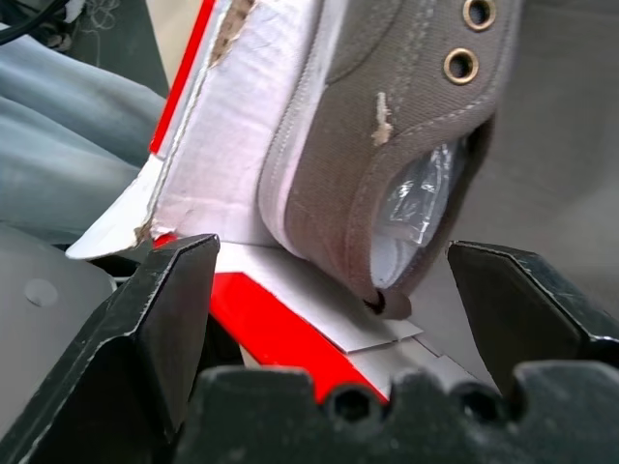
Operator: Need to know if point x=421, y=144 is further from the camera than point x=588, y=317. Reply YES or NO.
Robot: YES
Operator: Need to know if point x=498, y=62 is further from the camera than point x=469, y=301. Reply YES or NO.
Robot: YES
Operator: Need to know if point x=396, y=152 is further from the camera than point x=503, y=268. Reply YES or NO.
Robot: YES
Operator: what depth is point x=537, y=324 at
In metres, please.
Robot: Roughly 0.068 metres
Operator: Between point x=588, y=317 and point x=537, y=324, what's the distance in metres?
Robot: Roughly 0.009 metres
